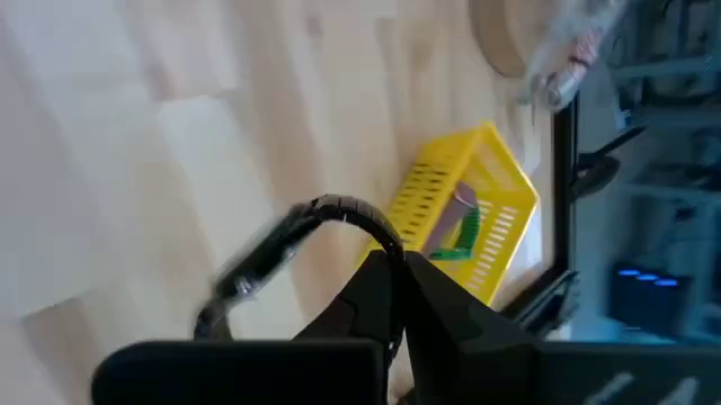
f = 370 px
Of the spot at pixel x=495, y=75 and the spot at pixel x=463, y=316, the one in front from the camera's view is the spot at pixel x=463, y=316.
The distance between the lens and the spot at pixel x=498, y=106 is 358 mm.
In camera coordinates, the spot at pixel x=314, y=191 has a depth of 248 mm.
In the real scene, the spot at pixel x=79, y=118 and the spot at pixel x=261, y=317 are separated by 150 mm, point to point.
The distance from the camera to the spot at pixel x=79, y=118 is 166 mm.
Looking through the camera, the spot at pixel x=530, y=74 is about 328 mm away.
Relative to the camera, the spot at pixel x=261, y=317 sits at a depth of 239 mm.
